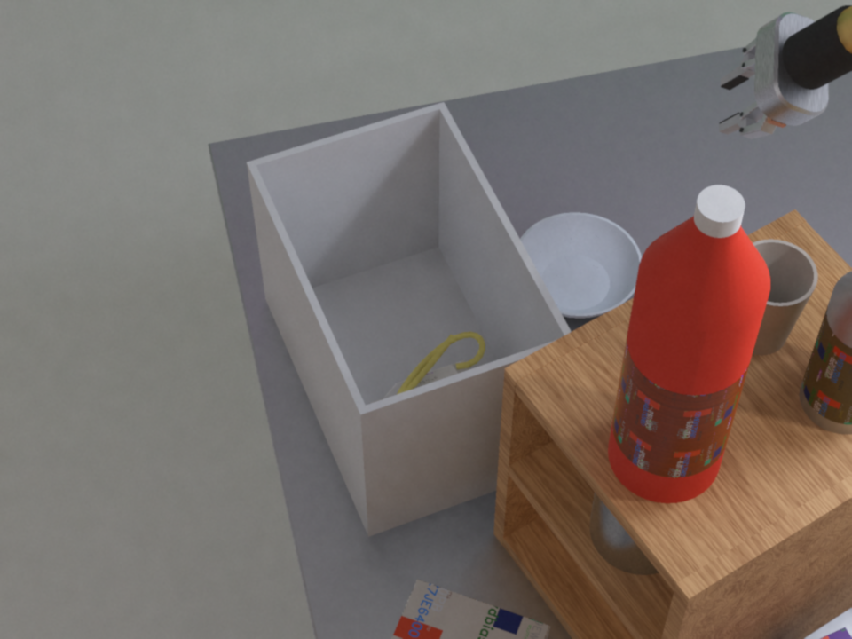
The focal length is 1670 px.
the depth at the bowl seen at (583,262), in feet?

5.8

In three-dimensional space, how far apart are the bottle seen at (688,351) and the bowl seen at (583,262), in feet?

2.2

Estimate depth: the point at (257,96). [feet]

9.1

